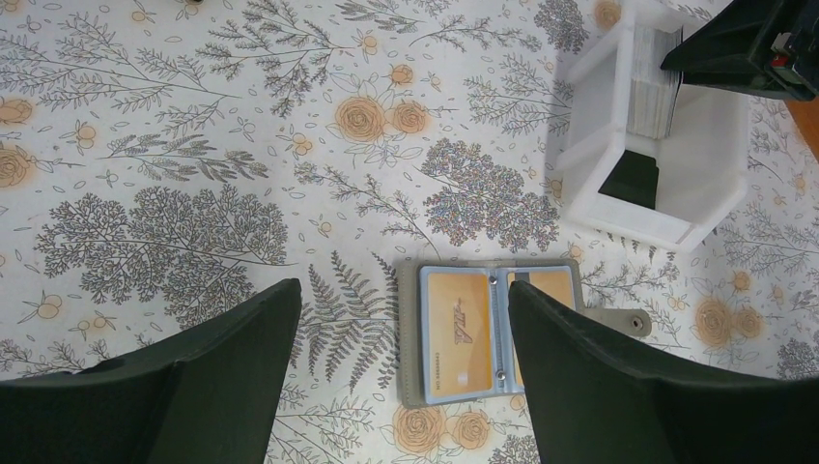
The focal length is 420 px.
**With respect to the gripper, is the orange-gold card located at 459,333 located on the left or on the right? Tell me briefly.**
Right, no doubt.

**Compute the distance along the gripper's forward axis from the finger tips to the orange-gold card located at 459,333. Tell me briefly.**
Approximately 2.3 inches.

